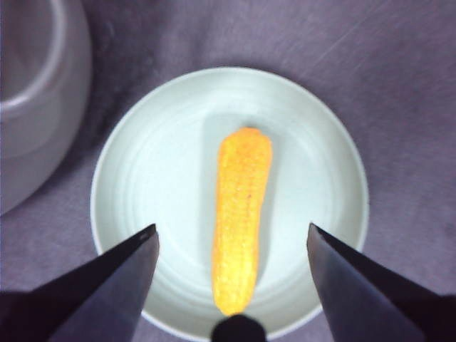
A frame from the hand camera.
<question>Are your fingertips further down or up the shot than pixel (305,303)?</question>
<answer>The fingertips are further up in the shot.</answer>
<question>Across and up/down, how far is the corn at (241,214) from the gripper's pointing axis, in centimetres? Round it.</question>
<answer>Move the gripper 1 cm right and 4 cm down.</answer>
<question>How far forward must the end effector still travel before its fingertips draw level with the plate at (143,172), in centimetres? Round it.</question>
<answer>12 cm forward.</answer>
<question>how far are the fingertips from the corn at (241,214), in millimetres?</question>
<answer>approx 86 mm</answer>
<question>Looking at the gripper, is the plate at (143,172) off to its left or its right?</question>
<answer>The plate at (143,172)? left.</answer>
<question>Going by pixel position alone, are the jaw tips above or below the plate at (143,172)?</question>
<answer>The jaw tips appear below the plate at (143,172) in the picture.</answer>
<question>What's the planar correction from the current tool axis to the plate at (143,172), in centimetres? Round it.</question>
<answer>Shift 7 cm left and 2 cm down.</answer>
